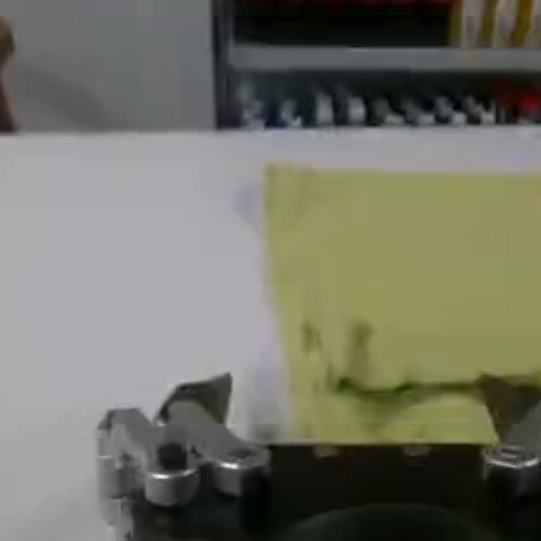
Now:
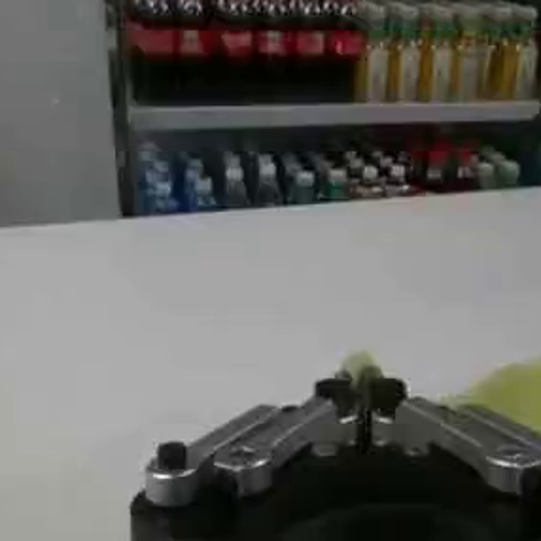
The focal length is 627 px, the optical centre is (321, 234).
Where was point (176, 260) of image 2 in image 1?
[246, 164]
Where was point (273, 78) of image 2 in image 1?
[367, 21]
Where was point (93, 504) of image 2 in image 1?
[153, 320]
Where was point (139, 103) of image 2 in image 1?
[239, 44]
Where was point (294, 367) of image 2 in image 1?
hidden
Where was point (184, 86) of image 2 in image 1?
[281, 27]
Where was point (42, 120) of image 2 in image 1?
[153, 60]
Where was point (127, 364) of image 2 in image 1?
[192, 234]
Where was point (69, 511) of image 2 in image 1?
[134, 323]
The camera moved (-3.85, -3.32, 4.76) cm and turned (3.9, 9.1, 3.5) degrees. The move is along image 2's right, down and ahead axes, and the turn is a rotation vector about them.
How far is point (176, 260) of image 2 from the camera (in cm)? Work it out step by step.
In image 1: (246, 164)
Lens distortion: small
Corrected for the turn = (246, 164) rotated by (-3.9, -9.1, -3.5) degrees = (140, 213)
Disparity in y = 213 - 260 = -47 px
Pixels from centre = 213 - 234 = -21 px
Depth = (focal length · move down - pixels from centre · move ahead) / disparity = (627 · (-3.32) - (-21) · 4.76) / (-47) = (-2081.64 - (-99.96)) / (-47) = -1981.68 / (-47) = 42.2 cm
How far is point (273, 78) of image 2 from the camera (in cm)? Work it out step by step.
In image 1: (367, 21)
Lens distortion: small
Corrected for the turn = (367, 21) rotated by (-3.9, -9.1, -3.5) degrees = (256, 68)
Disparity in x = 256 - 273 = -17 px
Pixels from centre = 256 - 321 = -65 px
Depth = (focal length · move right - pixels from centre · move ahead) / disparity = (627 · (-3.85) - (-65) · 4.76) / (-17) = (-2413.95 - (-309.4)) / (-17) = -2104.55 / (-17) = 123.8 cm
